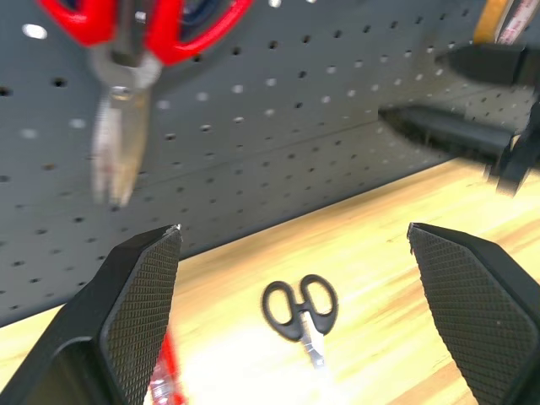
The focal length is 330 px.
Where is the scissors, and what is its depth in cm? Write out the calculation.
Location: (308, 325)
Edge pixels: (265, 316), (332, 327)
Apparent size = sqrt((332 - 265)^2 + (327 - 316)^2) = 68 px
Real size: about 5.9 cm
Distance from the camera = focal length * real size / apparent size = 330 * 5.9 / 68 = 28.6 cm
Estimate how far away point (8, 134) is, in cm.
17.0
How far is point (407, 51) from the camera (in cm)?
26.2
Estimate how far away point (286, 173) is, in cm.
30.5
